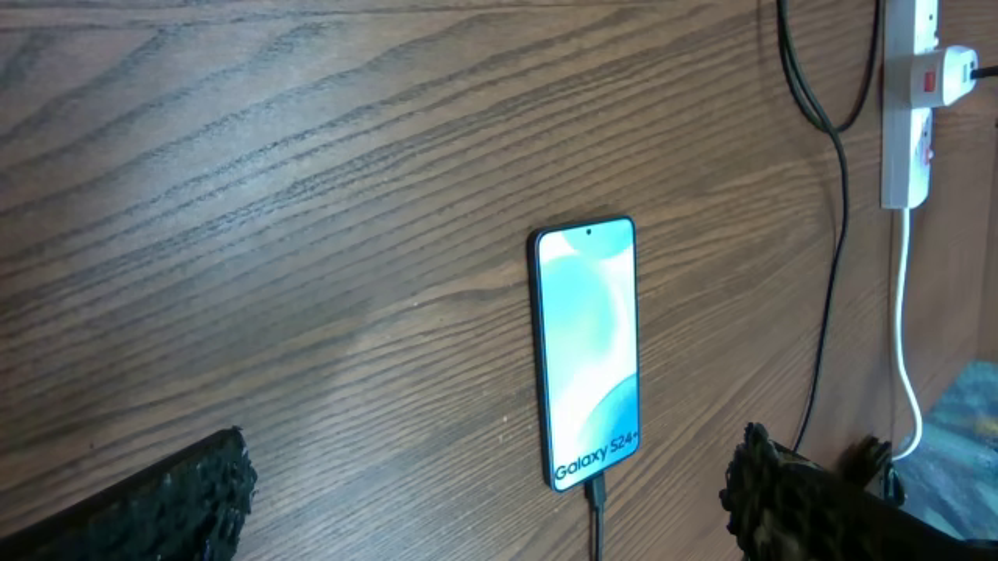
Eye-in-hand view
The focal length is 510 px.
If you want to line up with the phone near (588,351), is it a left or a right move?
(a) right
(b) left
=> a
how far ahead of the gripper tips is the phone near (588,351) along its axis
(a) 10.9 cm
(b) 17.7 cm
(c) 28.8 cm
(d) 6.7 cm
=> b
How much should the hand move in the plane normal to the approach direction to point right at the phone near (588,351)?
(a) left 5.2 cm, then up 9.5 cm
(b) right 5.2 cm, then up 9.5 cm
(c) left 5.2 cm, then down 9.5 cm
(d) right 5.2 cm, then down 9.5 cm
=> d
